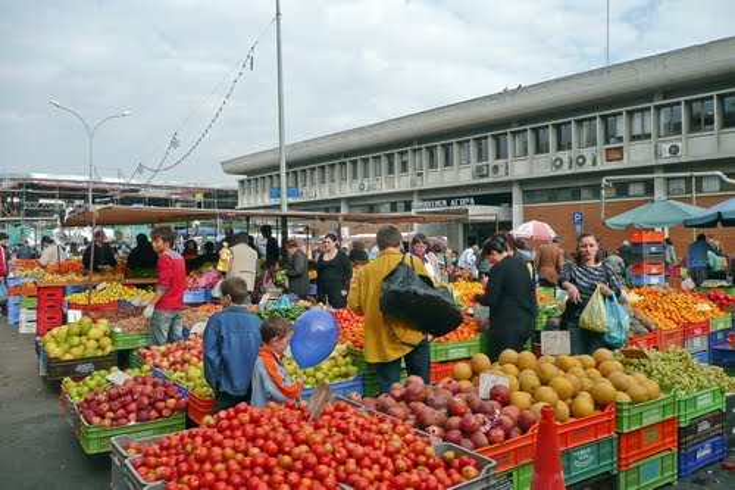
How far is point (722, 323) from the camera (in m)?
8.656
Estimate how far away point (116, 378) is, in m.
6.043
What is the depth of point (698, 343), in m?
8.156
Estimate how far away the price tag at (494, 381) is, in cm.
461.7
